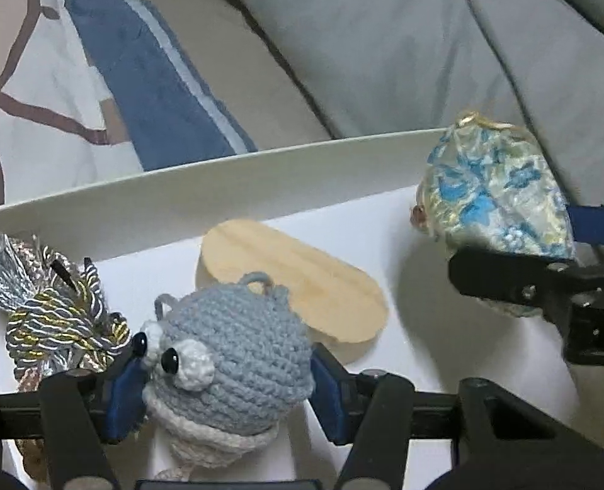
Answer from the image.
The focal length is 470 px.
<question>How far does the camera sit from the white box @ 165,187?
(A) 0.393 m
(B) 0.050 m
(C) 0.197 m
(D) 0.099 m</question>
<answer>C</answer>
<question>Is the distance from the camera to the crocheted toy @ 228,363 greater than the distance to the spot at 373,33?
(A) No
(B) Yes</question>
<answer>A</answer>
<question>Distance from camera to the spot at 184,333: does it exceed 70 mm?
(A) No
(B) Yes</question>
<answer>B</answer>
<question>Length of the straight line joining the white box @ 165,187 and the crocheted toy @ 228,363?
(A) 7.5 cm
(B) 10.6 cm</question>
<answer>B</answer>
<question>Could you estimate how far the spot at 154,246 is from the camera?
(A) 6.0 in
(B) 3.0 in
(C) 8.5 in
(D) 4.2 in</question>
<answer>C</answer>
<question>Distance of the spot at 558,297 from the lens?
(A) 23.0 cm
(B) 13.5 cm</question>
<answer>B</answer>
